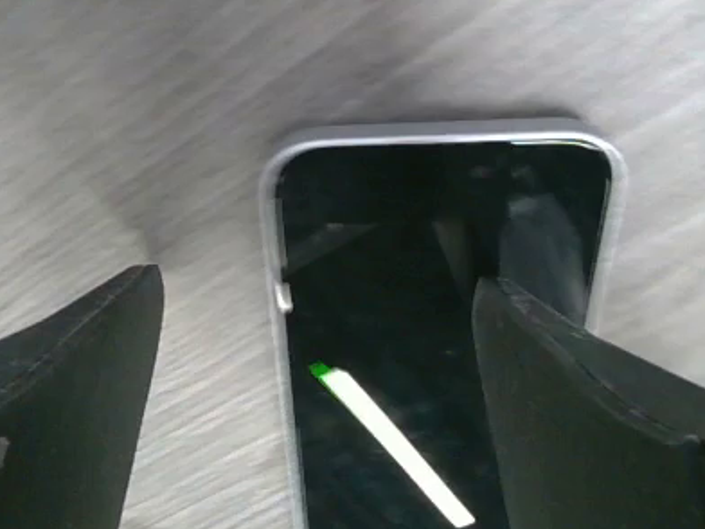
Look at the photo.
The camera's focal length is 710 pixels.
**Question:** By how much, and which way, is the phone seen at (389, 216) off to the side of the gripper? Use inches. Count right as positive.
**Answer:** 0.6

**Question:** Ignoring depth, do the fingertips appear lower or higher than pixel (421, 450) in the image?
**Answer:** higher

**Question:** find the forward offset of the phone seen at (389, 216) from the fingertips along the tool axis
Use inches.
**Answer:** 0.4

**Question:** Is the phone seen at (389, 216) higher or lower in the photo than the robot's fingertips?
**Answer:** higher

